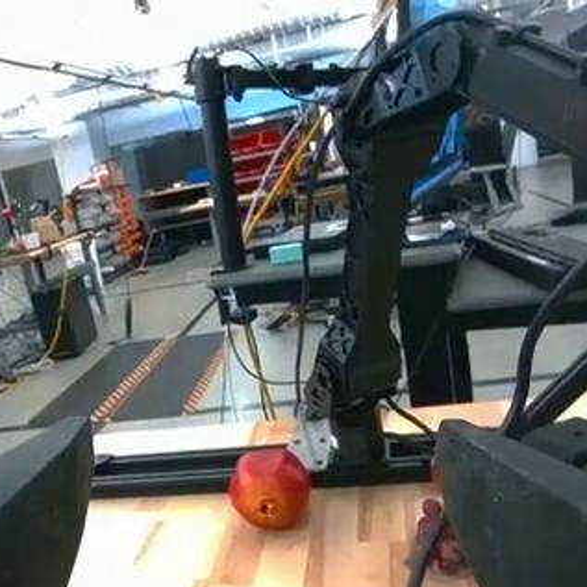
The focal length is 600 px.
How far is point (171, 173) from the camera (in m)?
5.241
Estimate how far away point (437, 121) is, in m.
0.442
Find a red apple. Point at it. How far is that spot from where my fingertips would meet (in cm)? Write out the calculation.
Where the fingertips would meet: at (268, 443), depth ≈ 11.0 cm
Red apple: at (271, 478), depth ≈ 56.7 cm
Forward = object depth − fingertip depth = 56.7 − 11.0 = 45.7 cm
Right of the fingertips ≈ 4.5 cm
Down from the fingertips ≈ 11.3 cm
Straight-line distance = √(forward² + right² + down²) = √(45.7² + 4.5² + 11.3²) = 47.3 cm
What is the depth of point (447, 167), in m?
1.103
